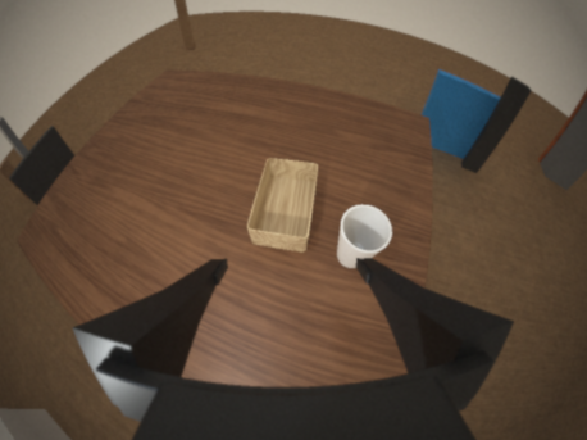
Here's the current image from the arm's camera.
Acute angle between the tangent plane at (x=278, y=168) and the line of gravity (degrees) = 0
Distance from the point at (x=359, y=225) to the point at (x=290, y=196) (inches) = 6.4
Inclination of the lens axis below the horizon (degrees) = 61
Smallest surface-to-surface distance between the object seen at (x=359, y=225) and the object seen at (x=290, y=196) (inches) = 2.0
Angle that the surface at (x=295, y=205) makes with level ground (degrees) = 0
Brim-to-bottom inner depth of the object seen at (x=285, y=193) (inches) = 2.2
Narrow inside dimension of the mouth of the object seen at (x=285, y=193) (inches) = 3.9
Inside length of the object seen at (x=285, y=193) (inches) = 6.3
